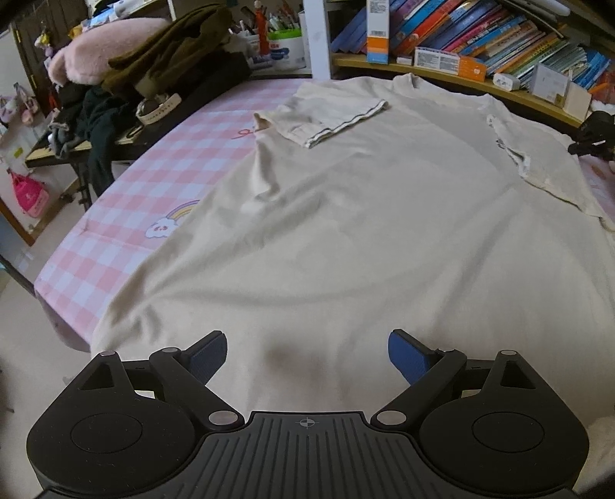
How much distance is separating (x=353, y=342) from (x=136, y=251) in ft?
0.727

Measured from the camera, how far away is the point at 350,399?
15.5cm

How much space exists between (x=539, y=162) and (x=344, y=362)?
37.3 centimetres

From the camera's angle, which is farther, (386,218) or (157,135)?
(157,135)

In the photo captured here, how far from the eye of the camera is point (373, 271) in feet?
0.677

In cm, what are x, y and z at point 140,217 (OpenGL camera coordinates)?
(-19.0, 5.3, -28.1)

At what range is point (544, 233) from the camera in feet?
0.683

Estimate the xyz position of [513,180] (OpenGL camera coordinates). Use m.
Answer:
(0.233, 0.096, -0.255)

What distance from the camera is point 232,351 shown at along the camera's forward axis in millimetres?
179

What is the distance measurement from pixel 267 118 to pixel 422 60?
0.351 meters

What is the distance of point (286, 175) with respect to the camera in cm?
28.4

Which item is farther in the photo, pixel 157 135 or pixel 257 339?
pixel 157 135

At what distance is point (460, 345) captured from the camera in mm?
164

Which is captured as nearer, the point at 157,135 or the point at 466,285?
the point at 466,285

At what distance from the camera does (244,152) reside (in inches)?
13.09

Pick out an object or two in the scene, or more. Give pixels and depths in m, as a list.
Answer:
- pink checked bed [127, 230]: 0.271 m

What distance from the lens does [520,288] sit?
182 mm

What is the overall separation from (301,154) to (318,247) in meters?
0.138
